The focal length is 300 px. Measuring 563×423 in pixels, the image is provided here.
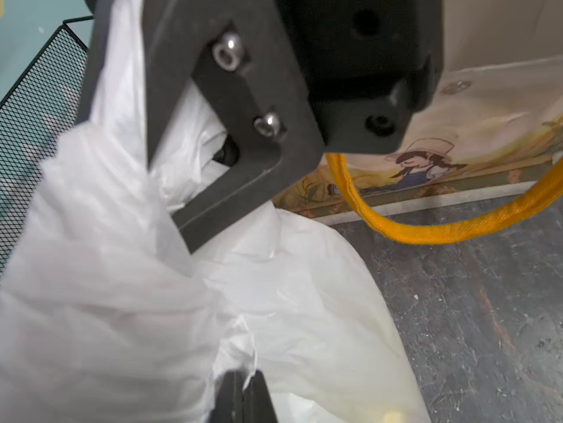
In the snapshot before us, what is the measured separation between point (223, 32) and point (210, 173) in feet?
0.109

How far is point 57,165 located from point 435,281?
34.9cm

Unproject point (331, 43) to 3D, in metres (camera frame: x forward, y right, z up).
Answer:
(0.078, 0.012, 0.039)

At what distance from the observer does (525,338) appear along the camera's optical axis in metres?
0.290

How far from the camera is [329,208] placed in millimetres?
356

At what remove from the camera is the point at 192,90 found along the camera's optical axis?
0.073 metres

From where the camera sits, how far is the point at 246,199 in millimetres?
86

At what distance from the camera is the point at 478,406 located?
0.896ft

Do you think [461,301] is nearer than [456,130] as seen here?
No

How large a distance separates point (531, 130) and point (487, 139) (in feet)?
0.114

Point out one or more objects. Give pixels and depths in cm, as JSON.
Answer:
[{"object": "cream canvas tote", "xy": [492, 116], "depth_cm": 20.9}]

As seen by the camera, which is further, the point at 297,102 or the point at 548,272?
the point at 548,272

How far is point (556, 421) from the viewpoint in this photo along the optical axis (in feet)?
0.854

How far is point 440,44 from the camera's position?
0.081m

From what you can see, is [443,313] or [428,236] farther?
[443,313]

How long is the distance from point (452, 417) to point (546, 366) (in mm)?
87

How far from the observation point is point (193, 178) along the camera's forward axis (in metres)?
0.078

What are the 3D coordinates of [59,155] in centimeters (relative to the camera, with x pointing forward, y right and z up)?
(5.5, -4.5, 1.1)
